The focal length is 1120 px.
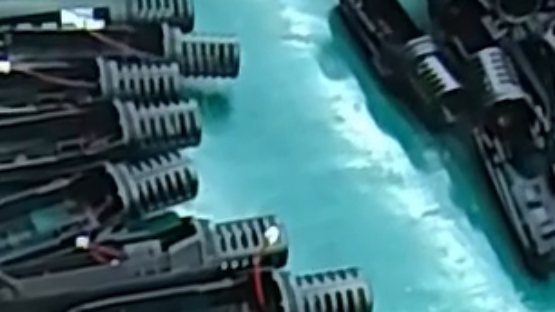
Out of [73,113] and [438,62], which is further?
[438,62]

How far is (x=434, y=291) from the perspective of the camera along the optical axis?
1.600 feet

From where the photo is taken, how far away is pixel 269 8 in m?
0.640

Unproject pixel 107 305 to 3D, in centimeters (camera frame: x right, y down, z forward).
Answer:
(-6.6, 5.8, 43.5)

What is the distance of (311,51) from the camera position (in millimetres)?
604

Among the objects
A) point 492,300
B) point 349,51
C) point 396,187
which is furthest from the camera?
point 349,51

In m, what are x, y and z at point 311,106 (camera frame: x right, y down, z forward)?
(0.017, -0.025, 0.566)

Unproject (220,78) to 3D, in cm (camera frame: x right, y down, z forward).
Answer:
(-2.9, -3.9, 56.2)

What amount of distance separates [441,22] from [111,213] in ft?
0.739

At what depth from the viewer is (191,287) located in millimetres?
441

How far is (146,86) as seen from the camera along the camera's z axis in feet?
1.725

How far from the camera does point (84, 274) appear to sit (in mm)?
433

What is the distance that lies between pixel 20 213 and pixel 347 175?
158mm

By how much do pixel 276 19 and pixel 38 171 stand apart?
195 millimetres

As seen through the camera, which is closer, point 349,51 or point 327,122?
point 327,122

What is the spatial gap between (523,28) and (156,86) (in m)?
0.211

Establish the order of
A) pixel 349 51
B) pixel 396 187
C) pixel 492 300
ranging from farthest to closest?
pixel 349 51 → pixel 396 187 → pixel 492 300

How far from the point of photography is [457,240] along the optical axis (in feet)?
1.707

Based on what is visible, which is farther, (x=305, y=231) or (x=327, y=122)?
(x=327, y=122)

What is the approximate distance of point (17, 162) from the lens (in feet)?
1.604

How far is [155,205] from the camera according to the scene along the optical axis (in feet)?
1.566

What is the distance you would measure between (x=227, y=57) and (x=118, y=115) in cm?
7.9

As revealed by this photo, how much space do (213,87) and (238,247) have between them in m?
0.127
